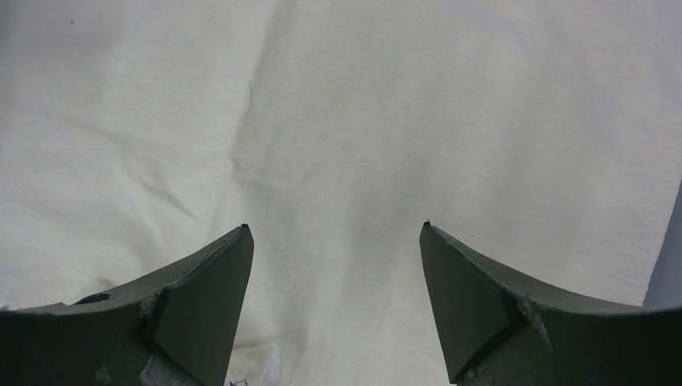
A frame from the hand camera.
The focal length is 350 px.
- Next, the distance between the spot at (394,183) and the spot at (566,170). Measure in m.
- The distance of the spot at (394,183) from the spot at (566,170) is about 0.13 m.
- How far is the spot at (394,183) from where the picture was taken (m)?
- The depth at the spot at (394,183) is 0.25 m.
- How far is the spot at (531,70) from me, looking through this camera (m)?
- The spot at (531,70) lies at roughly 0.25 m from the camera.
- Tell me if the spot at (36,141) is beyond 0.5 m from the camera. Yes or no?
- no
